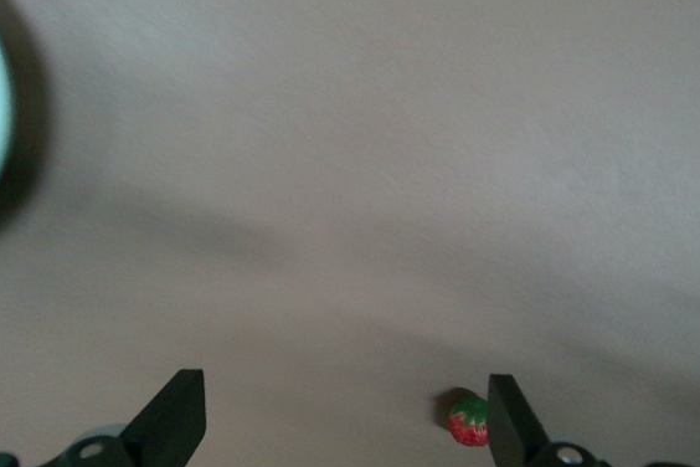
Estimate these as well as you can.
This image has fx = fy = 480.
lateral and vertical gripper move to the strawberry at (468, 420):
7.1 centimetres right, 8.5 centimetres down.
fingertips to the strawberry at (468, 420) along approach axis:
14.8 centimetres.
